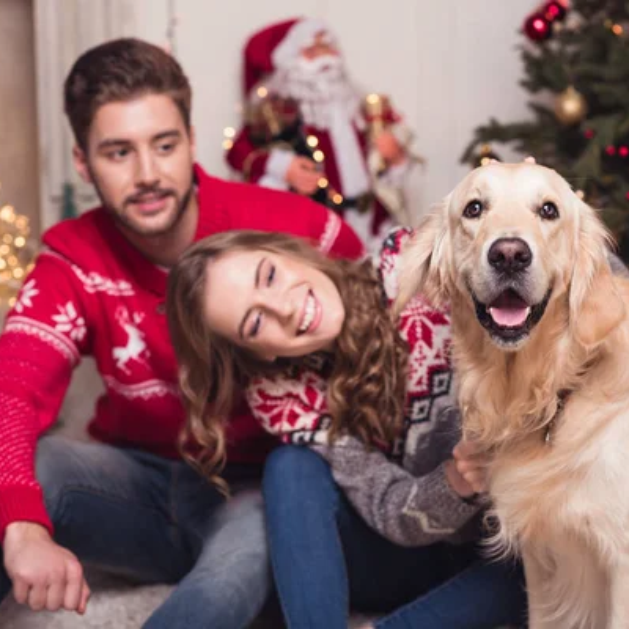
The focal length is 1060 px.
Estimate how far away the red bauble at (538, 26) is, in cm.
289.1
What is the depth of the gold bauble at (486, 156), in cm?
302.7
